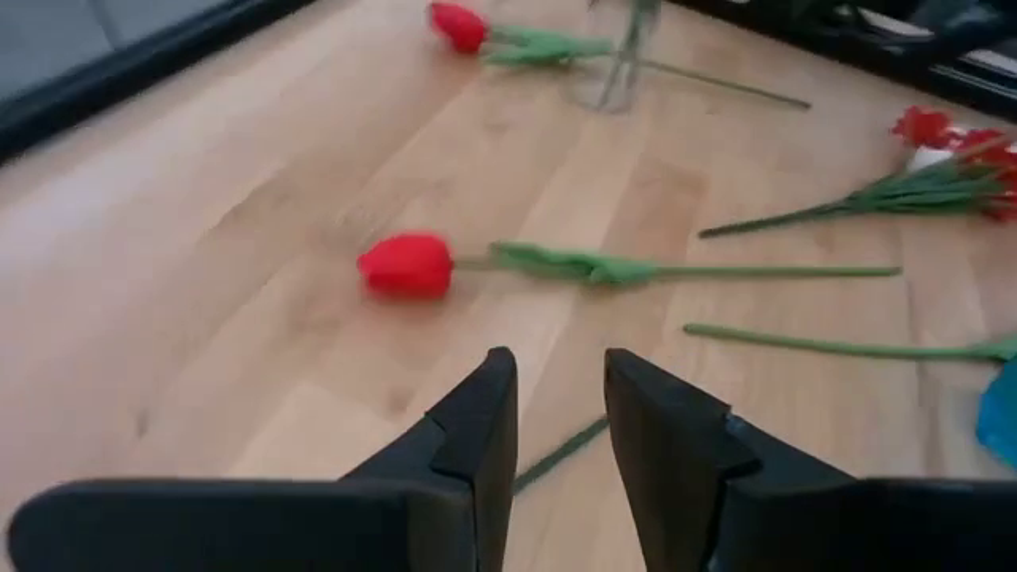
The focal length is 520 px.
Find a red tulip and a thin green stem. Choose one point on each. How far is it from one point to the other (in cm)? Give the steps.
Red tulip: at (404, 261), depth ~ 24.4 cm
Thin green stem: at (560, 453), depth ~ 22.7 cm
Difference in the image plane ~ 11.2 cm
Depth difference = 24.4 - 22.7 = 1.7 cm
Distance = sqrt(difference in the image plane**2 + depth difference**2) = sqrt(11.2**2 + 1.7**2) = 11.3 cm
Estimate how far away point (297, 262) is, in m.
0.27
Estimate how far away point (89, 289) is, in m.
0.24
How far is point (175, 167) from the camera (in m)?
0.29
